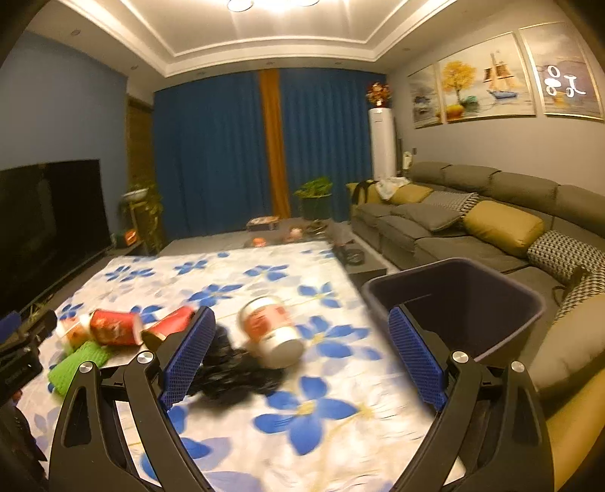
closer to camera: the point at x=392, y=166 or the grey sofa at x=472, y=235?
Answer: Should be the grey sofa at x=472, y=235.
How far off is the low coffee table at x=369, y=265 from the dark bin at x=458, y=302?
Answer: roughly 71 cm
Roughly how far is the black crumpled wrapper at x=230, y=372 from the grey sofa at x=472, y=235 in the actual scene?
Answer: They're about 183 cm apart.
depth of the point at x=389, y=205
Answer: Approximately 248 cm.
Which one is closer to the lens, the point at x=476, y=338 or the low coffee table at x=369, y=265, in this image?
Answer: The point at x=476, y=338, it seems.
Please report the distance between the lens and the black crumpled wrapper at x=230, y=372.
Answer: I'd say 22 cm.
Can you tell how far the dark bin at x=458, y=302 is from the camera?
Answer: 38 cm, roughly.
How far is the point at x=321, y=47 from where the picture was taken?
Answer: I'd estimate 230 cm.
